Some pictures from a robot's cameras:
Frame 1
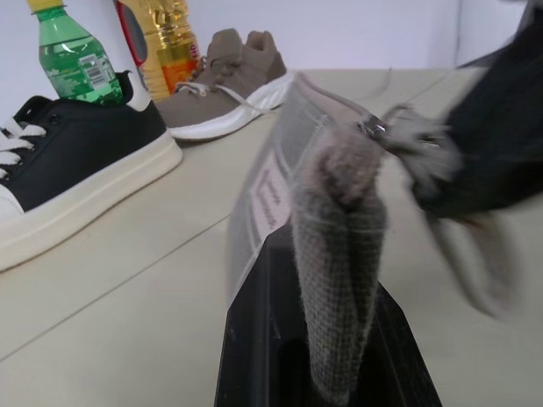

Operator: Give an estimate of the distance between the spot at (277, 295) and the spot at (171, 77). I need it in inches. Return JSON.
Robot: {"value_in": 19.8}
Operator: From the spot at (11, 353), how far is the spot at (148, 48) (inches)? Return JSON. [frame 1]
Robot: {"value_in": 16.9}
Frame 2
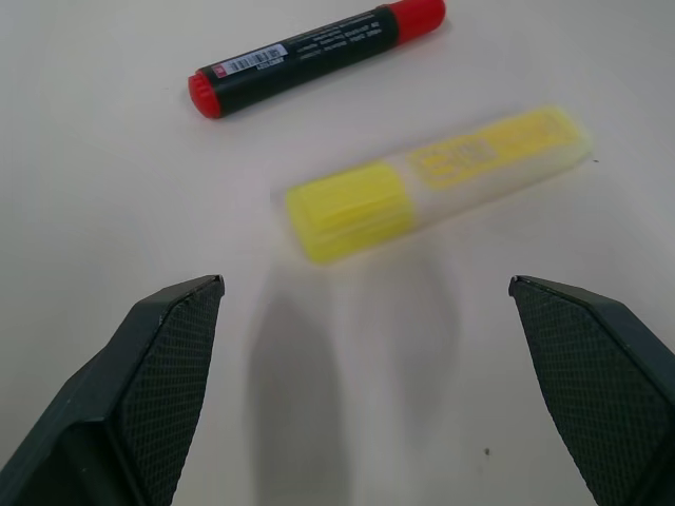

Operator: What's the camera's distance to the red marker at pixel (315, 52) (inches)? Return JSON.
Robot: {"value_in": 6.5}
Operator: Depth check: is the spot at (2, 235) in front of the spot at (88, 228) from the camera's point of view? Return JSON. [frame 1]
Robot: {"value": true}
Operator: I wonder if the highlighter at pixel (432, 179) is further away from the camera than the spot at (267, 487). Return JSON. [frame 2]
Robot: {"value": true}
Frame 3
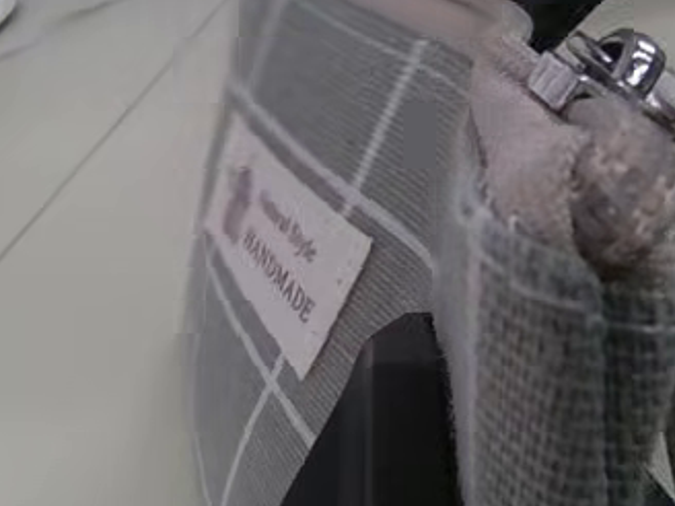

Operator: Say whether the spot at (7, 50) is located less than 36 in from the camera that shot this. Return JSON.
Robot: {"value": true}
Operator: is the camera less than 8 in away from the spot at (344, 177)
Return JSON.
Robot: {"value": true}
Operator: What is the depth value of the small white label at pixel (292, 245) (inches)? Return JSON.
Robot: {"value_in": 5.5}
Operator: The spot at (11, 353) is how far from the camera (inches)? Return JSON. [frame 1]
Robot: {"value_in": 7.8}
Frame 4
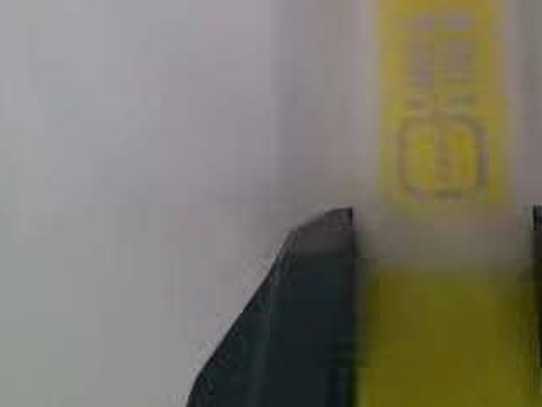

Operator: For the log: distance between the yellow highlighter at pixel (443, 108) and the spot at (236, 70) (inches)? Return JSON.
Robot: {"value_in": 1.5}
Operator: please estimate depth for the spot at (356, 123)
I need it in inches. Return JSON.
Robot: {"value_in": 4.3}
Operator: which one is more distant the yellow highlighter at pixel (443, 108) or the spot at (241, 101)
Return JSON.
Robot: {"value": "spot at (241, 101)"}
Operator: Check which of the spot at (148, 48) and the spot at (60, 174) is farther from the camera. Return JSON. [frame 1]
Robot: {"value": "spot at (148, 48)"}
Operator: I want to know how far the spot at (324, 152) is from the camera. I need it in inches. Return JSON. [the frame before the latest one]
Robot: {"value_in": 5.4}
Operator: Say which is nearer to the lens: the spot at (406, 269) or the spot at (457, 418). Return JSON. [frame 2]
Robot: {"value": "spot at (457, 418)"}
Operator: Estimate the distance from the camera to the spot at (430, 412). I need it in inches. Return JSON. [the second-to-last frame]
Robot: {"value_in": 2.6}
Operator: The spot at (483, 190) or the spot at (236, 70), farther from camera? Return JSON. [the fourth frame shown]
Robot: {"value": "spot at (236, 70)"}
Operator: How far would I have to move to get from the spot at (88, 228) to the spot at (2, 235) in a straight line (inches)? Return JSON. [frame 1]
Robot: {"value_in": 2.5}
